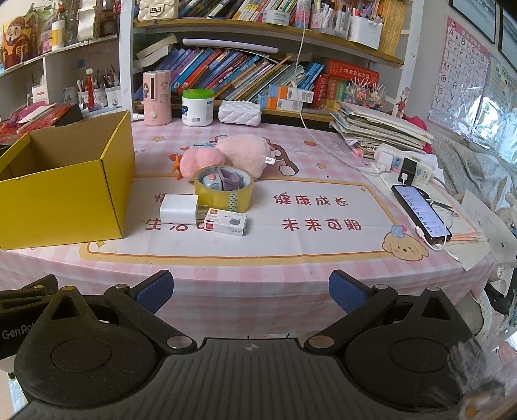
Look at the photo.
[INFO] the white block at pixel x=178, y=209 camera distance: 12 in.
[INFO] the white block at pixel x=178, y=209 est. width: 2 in.
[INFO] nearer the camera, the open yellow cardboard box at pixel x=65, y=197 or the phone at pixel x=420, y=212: The open yellow cardboard box.
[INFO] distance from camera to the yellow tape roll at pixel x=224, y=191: 14 in.
